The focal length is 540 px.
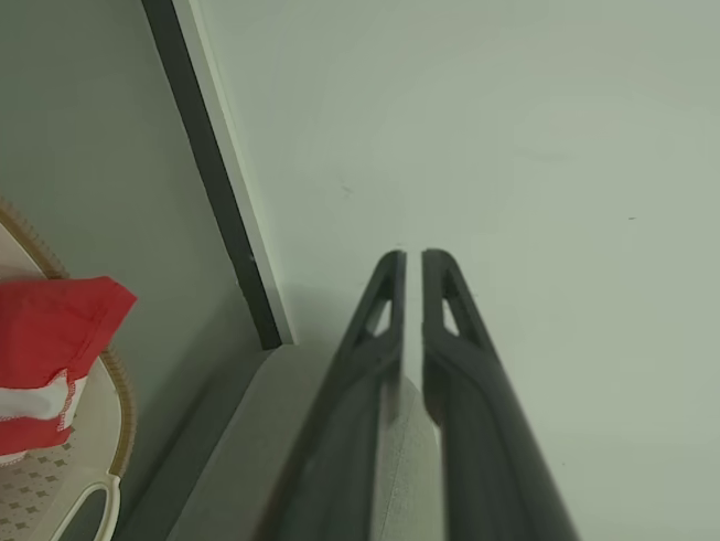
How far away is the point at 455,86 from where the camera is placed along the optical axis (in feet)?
2.01

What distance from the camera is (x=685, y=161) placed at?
1.961 ft

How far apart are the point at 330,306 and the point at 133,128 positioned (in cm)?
37.6

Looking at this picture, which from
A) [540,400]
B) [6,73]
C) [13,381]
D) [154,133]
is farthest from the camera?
[540,400]

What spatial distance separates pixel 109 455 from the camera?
47.4 cm

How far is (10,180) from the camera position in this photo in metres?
0.53

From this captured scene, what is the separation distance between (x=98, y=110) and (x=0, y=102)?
0.12m

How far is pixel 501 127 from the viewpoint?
629 millimetres

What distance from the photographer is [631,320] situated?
74.5cm

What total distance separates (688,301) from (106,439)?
28.33 inches

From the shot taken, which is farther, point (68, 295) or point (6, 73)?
point (6, 73)

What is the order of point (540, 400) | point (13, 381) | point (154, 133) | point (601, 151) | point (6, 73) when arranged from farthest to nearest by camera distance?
point (540, 400)
point (154, 133)
point (601, 151)
point (6, 73)
point (13, 381)

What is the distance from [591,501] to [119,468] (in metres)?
0.88

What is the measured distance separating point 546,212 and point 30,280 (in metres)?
0.56

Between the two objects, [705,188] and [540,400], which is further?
[540,400]

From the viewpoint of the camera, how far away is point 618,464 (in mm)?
925

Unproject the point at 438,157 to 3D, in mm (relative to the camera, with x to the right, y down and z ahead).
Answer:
(103, -144, 670)

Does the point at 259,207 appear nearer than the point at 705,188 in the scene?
No

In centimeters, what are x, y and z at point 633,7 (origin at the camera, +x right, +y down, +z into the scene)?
(28.7, -27.6, 51.8)

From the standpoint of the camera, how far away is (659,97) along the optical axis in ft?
1.85

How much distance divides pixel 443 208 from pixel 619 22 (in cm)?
30.1

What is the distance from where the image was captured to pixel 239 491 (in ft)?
2.12

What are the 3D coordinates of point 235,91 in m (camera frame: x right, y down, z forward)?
(-0.154, -0.226, 0.679)
